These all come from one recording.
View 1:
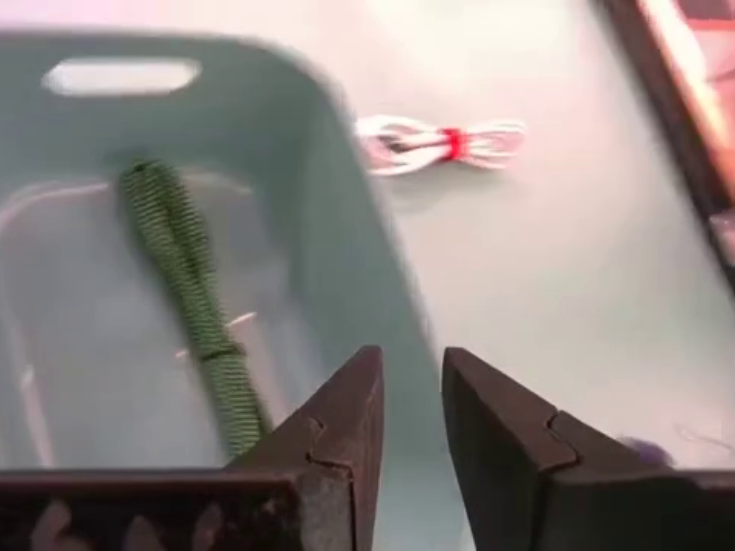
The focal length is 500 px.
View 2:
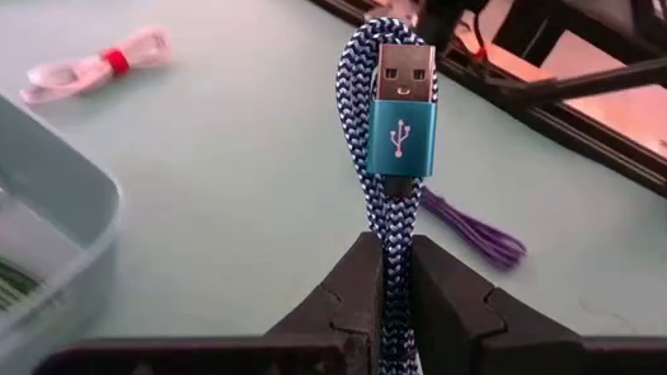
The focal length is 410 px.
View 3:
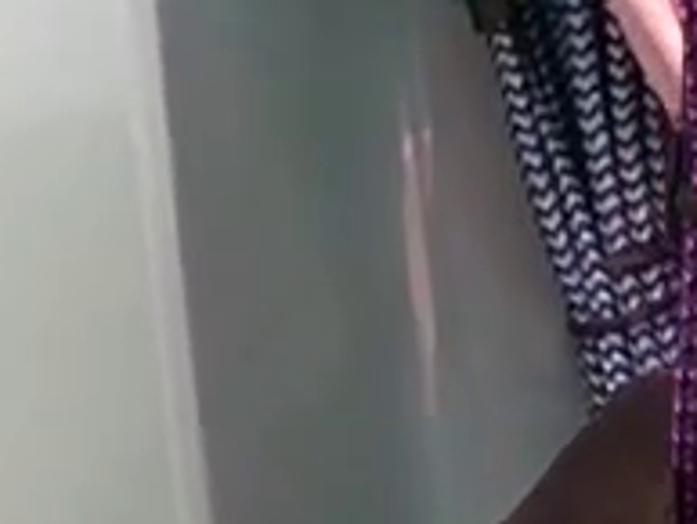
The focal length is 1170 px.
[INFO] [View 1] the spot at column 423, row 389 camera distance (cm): 19.8
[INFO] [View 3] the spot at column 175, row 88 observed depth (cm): 11.5
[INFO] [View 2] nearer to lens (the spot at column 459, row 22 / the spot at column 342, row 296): spot at column 342, row 296
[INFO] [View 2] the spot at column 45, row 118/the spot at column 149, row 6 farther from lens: spot at column 149, row 6
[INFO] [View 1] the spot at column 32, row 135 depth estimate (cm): 18.2
